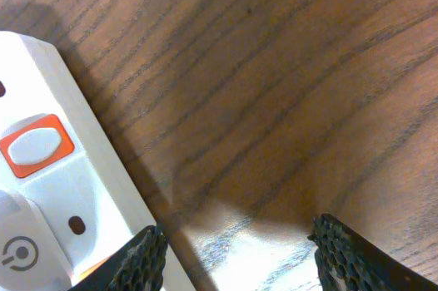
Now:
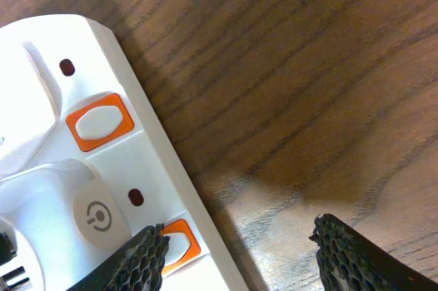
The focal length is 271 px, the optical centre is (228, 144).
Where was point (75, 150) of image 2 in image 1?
[9, 177]
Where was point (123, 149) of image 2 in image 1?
[62, 173]
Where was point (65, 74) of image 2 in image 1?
out of view
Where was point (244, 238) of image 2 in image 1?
[203, 260]
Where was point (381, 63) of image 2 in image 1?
[333, 72]
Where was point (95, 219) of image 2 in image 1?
[14, 258]
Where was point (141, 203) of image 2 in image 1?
[82, 231]
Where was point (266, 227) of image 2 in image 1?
[224, 248]
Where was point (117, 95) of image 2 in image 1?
[55, 116]
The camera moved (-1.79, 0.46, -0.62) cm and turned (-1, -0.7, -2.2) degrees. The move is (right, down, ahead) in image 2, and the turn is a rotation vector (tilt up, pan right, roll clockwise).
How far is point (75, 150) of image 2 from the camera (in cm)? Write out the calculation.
Same point in image 1: (9, 177)
Lens distortion: small
Corrected for the turn = (9, 177) rotated by (1, 0.7, 2.2) degrees = (14, 164)
Shift in x = 14 - 75 = -61 px
Pixels from centre = 14 - 228 = -214 px
Depth = (focal length · move right - pixels from centre · move ahead) / shift = (271 · (-1.79) - (-214) · (-0.62)) / (-61) = (-485.09 - 132.68) / (-61) = -617.77 / (-61) = 10.1 cm
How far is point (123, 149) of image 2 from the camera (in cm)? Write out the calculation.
Same point in image 1: (62, 173)
Lens distortion: small
Corrected for the turn = (62, 173) rotated by (1, 0.7, 2.2) degrees = (66, 162)
Shift in x = 66 - 123 = -57 px
Pixels from centre = 66 - 228 = -162 px
Depth = (focal length · move right - pixels from centre · move ahead) / shift = (271 · (-1.79) - (-162) · (-0.62)) / (-57) = (-485.09 - 100.44) / (-57) = -585.53 / (-57) = 10.3 cm
